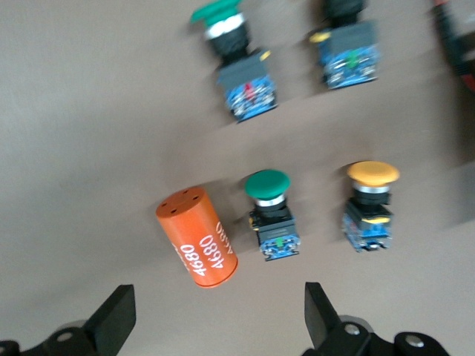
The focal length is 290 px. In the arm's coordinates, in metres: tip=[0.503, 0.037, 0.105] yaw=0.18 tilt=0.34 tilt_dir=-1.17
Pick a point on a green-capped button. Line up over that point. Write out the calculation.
Green-capped button: at (266, 185)
Spot straight below the gripper: (218, 199)
Error right in the picture ≈ 0.040 m
Error up in the picture ≈ 0.023 m
Picture right, in the arm's axes = (cos(yaw), sin(yaw)) = (cos(0.18), sin(0.18)) = (0.984, 0.179)
Picture up, in the arm's axes = (-sin(yaw), cos(yaw)) = (-0.179, 0.984)
Move = error right · picture right + error up · picture up = 0.040 · (0.984, 0.179) + 0.023 · (-0.179, 0.984) = (0.035, 0.030) m
Goal = tip + move = (0.503, 0.037) + (0.035, 0.030) = (0.538, 0.067) m
Length of the move = √(0.035² + 0.030²) = 0.046 m
Lined up already (within 0.02 m)? 0.046 ≥ 0.02, so no
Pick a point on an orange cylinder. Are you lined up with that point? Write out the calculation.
Orange cylinder: at (187, 216)
Spot straight below the gripper: (218, 199)
Error right in the picture ≈ -0.024 m
Error up in the picture ≈ 0.008 m (as if seen from straight overhead; perspective puts the point's pixel below the landing spot)
Picture right, in the arm's axes = (cos(yaw), sin(yaw)) = (cos(0.18), sin(0.18)) = (0.984, 0.179)
Picture up, in the arm's axes = (-sin(yaw), cos(yaw)) = (-0.179, 0.984)
Move = error right · picture right + error up · picture up = -0.024 · (0.984, 0.179) + 0.008 · (-0.179, 0.984) = (-0.025, 0.004) m
Goal = tip + move = (0.503, 0.037) + (-0.025, 0.004) = (0.478, 0.041) m
Length of the move = √((-0.025)² + 0.004²) = 0.025 m
Lined up (within 0.02 m)? 0.025 ≥ 0.02, so no
